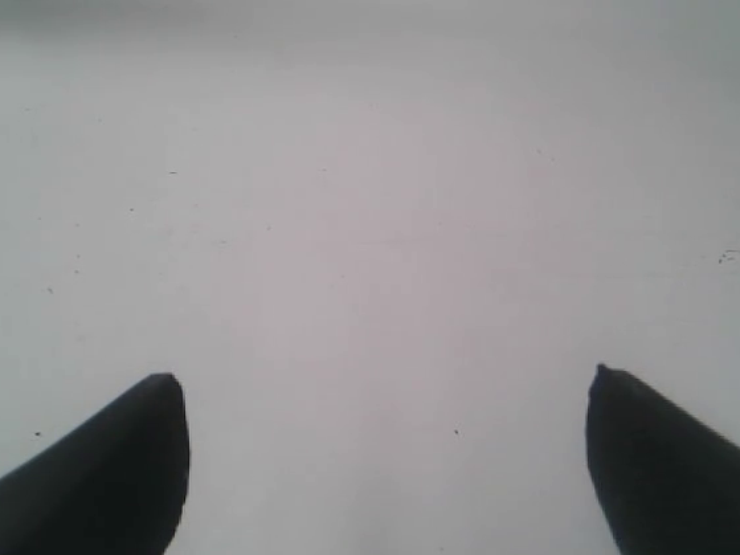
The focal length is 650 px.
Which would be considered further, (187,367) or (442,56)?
(442,56)

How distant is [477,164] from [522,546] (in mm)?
226

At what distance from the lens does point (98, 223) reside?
32.4 cm

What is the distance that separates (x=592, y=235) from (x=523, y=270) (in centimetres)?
5.4

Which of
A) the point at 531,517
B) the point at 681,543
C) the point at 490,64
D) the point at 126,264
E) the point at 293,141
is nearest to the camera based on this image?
the point at 681,543

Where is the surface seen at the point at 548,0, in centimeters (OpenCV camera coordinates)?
(16.0, -24.8, 57.5)

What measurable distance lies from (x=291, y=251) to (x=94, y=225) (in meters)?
0.097

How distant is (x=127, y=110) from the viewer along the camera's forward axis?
0.396 m

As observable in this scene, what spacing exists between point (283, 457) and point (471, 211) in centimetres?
17.6

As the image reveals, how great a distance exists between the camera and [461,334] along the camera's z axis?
0.293 m

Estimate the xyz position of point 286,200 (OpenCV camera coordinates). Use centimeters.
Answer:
(-4.5, -4.1, 34.9)

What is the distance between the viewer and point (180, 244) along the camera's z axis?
1.045 feet

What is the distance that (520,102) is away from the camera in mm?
444

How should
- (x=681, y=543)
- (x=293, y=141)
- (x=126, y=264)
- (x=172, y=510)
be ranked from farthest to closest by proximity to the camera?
(x=293, y=141)
(x=126, y=264)
(x=172, y=510)
(x=681, y=543)

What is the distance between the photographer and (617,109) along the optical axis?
0.449 meters

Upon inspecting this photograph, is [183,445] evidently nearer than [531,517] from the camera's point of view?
Yes

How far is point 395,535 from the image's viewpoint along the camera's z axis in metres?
0.227

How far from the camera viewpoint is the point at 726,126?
44.4 cm

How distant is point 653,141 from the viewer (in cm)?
42.4

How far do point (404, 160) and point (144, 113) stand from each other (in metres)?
0.161

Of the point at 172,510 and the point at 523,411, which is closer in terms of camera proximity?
the point at 172,510

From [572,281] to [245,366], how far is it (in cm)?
16.4

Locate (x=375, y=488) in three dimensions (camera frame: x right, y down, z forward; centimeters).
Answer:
(0.2, 7.5, 23.8)
